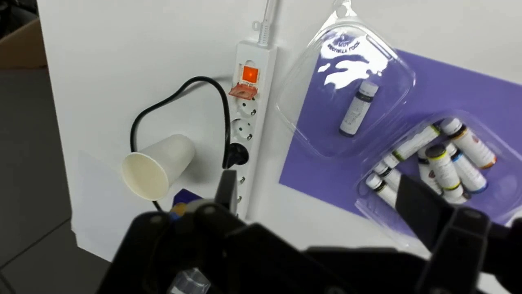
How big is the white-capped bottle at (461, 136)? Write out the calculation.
Actual size ≈ 8.7 cm
Opposite edges: (445, 119), (491, 166)
Size in pixels = √((491 - 445)² + (166 - 119)²) = 66 px
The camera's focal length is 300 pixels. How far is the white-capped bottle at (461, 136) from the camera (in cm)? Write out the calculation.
Depth = focal length · actual size / size in pixels = 300 · 8.7 / 66 = 39.5 cm
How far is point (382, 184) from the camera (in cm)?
44.4
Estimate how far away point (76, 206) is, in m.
0.78
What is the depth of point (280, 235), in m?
0.59
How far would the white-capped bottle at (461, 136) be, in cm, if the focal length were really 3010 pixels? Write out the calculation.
Depth = focal length · actual size / size in pixels = 3010 · 8.7 / 66 = 396.8 cm
